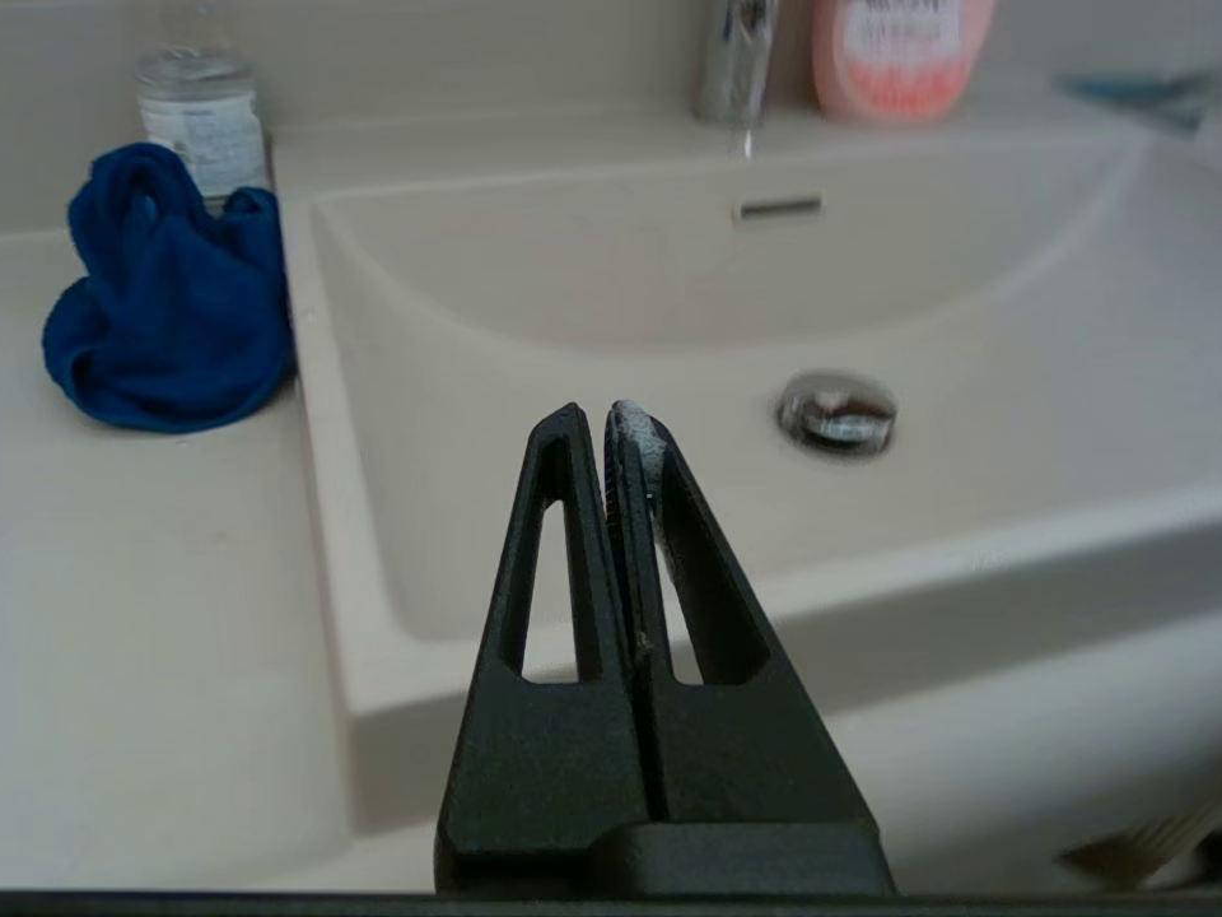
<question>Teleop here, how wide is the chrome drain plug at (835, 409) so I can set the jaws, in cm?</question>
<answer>6.5 cm</answer>
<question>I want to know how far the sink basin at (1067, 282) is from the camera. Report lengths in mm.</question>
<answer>558 mm</answer>
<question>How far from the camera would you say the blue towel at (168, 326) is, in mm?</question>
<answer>371 mm</answer>
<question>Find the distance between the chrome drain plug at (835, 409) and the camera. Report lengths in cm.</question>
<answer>48.4 cm</answer>
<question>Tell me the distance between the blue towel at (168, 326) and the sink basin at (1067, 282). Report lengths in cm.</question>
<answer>56.7 cm</answer>
